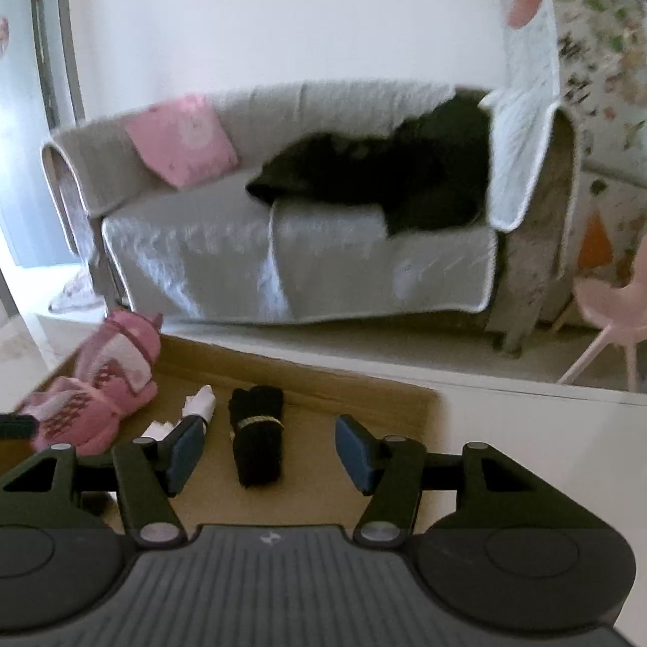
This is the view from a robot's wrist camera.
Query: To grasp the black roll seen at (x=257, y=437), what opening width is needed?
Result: 37 millimetres
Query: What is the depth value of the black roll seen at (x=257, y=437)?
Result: 254 millimetres
